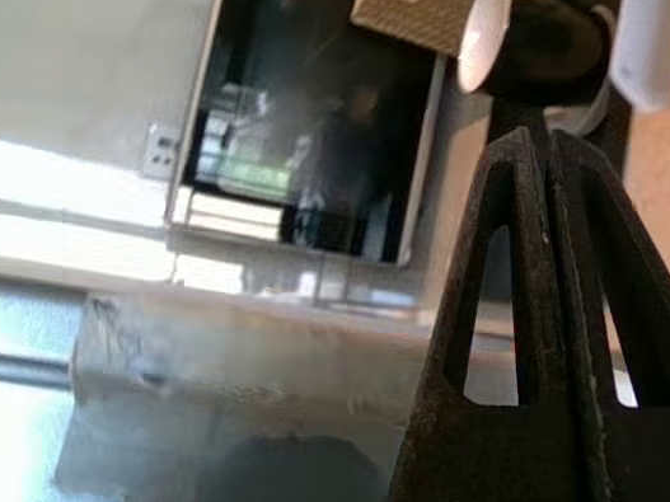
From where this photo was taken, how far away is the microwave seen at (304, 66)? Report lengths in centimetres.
Approximately 98.3 cm.
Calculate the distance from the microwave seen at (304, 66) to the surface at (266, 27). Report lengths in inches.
Approximately 2.5 in.
